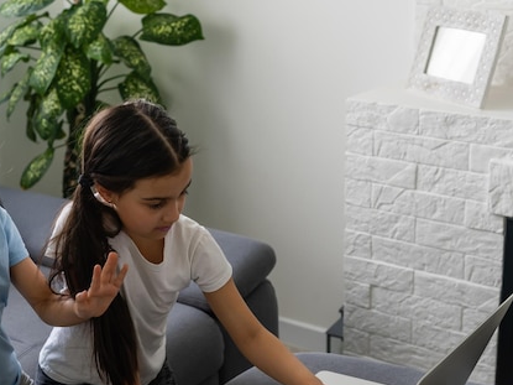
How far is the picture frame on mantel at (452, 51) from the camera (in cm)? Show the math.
Edges: (469, 10), (444, 100)
Real size: about 22.1 cm
Size in pixels = sqrt((469 - 444)^2 + (100 - 10)^2) = 93 px
Focal length: about 1070 px
Depth = focal length * real size / size in pixels = 1070 * 22.1 / 93 = 254.3 cm
